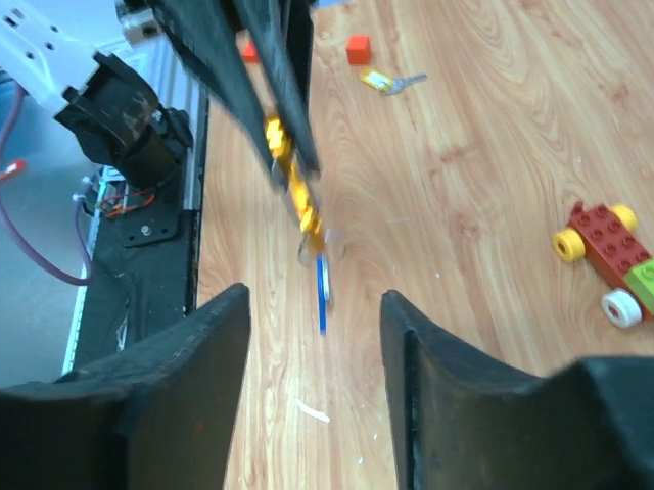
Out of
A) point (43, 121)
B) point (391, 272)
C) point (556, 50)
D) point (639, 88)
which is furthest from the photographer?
point (43, 121)

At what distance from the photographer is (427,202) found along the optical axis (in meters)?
0.437

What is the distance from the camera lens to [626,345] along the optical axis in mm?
334

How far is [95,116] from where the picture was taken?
40.4 centimetres

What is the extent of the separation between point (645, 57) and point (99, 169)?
65.5 centimetres

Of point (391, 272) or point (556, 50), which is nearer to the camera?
point (391, 272)

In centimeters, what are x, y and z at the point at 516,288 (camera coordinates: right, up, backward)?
(16.3, -3.7, -37.5)

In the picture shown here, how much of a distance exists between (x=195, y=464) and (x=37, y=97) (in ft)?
1.372

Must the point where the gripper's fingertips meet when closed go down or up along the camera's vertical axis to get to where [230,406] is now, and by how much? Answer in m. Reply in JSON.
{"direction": "down", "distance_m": 0.026}

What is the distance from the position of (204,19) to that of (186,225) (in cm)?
39.3

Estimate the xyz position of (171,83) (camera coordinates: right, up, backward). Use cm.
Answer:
(-22.3, 23.2, -62.6)

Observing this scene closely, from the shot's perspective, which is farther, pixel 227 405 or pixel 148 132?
pixel 148 132

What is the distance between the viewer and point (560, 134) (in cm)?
44.0

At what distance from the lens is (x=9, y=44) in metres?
0.363

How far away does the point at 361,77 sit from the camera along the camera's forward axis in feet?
1.791

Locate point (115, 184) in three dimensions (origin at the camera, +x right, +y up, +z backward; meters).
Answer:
(-0.264, 0.076, -0.548)

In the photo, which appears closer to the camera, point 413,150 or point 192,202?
point 413,150

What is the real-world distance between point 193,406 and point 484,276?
0.344 metres

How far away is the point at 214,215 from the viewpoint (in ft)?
1.610

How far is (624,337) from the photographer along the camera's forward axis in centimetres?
33.7

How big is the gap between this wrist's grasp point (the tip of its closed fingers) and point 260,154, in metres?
0.051

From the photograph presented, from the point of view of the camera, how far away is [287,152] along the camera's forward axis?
12.7 cm

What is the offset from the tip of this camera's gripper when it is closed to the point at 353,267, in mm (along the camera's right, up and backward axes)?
(29, -5, -271)

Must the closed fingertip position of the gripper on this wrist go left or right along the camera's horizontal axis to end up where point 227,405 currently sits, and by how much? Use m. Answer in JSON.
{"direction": "left", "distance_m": 0.021}

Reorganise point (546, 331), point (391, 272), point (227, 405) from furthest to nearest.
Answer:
point (391, 272) → point (546, 331) → point (227, 405)

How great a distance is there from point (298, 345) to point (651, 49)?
488mm

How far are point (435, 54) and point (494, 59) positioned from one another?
0.070 meters
